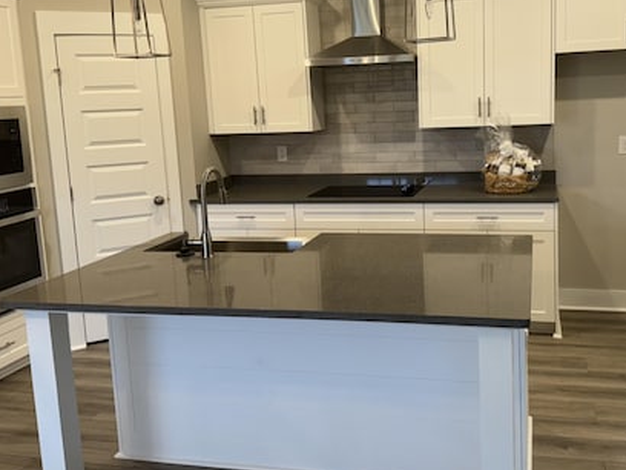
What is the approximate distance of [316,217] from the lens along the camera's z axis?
169 inches

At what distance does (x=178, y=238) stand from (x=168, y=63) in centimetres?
155

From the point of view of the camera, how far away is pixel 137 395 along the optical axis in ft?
9.45

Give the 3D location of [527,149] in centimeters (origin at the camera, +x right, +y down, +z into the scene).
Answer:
(131, -52, 402)

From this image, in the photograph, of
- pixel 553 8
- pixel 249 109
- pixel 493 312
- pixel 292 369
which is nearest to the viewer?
pixel 493 312

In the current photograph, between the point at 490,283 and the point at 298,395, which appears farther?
the point at 298,395

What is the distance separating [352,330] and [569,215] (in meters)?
2.54

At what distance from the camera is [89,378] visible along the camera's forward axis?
3.88m

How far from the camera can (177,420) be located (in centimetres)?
286

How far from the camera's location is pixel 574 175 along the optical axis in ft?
14.3

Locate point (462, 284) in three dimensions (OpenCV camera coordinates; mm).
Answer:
(475, 158, 2128)

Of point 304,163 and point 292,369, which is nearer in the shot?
point 292,369

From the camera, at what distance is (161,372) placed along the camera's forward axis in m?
2.81

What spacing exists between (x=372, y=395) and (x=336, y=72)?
9.05 ft

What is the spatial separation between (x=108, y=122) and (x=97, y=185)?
391 millimetres

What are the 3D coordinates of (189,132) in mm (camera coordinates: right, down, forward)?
(-797, -665, 4438)

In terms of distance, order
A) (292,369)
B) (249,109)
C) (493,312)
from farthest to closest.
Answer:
(249,109)
(292,369)
(493,312)

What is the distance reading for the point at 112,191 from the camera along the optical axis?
430cm

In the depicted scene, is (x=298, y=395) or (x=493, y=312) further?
(x=298, y=395)

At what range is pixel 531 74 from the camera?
13.1ft

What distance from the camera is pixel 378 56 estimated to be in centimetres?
402

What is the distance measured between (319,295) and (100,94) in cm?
267

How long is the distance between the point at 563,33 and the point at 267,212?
7.00 ft
